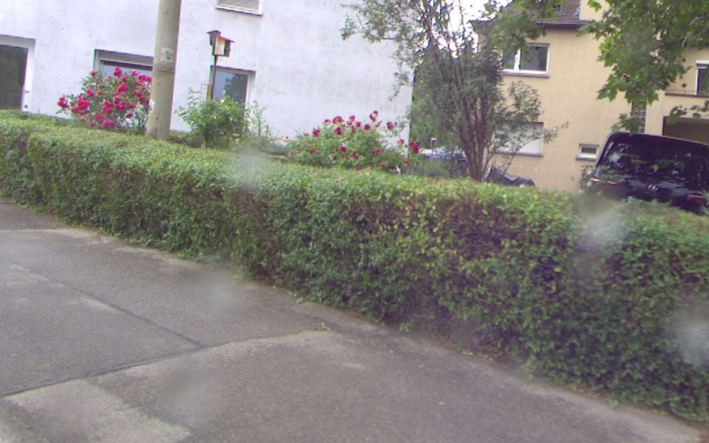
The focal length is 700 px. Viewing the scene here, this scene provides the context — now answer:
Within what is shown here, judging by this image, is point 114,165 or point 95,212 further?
point 95,212

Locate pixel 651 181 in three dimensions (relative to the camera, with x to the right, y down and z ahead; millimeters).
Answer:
(4101, -512, 9195)

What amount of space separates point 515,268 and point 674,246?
1.04 m

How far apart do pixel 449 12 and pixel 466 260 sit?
3848mm

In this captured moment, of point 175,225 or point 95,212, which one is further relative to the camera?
point 95,212

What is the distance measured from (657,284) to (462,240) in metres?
1.37

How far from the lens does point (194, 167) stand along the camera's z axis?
6.94m

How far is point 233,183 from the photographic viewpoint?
21.3 ft

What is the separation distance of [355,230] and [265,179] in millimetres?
1202

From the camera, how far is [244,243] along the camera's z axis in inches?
254

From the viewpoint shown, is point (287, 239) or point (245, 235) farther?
point (245, 235)

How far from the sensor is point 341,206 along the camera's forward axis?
550 cm

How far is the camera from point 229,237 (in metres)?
6.96

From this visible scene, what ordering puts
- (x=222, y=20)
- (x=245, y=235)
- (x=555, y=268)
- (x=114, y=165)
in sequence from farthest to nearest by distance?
(x=222, y=20), (x=114, y=165), (x=245, y=235), (x=555, y=268)

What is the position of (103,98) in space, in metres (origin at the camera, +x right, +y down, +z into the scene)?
(-3.56, -1.73, 10.75)

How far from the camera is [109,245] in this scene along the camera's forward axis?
770 centimetres

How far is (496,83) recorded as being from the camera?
7.70 meters

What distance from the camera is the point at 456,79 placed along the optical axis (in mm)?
7436

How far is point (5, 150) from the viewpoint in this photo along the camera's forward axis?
33.7 feet

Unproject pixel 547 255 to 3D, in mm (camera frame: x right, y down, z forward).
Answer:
(1201, 207, 4247)

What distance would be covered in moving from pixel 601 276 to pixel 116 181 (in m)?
5.62

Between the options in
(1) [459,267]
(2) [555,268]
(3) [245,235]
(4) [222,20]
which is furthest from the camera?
(4) [222,20]

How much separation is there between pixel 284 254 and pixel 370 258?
1.34m
